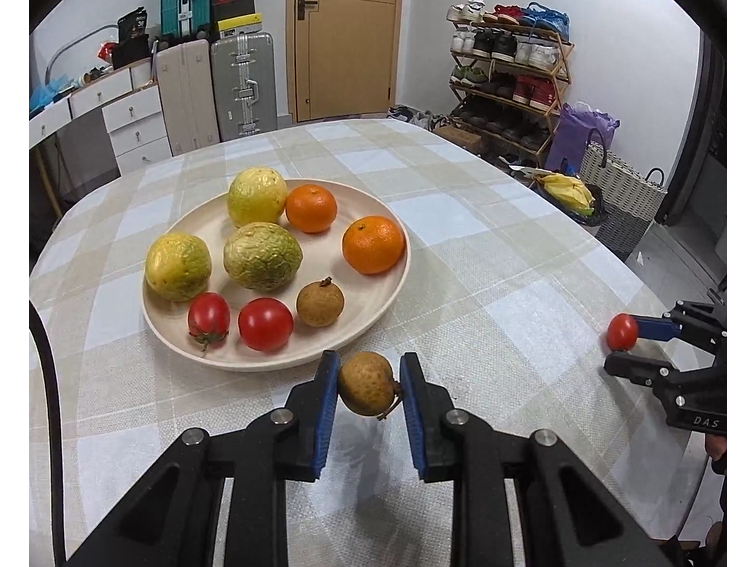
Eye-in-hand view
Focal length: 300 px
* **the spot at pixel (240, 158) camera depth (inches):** 17
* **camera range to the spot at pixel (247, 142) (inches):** 20
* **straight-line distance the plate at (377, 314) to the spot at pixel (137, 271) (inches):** 11
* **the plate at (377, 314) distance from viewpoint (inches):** 7
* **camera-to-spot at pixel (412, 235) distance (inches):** 12
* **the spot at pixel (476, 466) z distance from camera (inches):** 2
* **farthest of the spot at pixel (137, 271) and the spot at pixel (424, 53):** spot at pixel (424, 53)
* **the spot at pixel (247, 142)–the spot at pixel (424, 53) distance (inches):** 99
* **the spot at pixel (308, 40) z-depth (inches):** 71
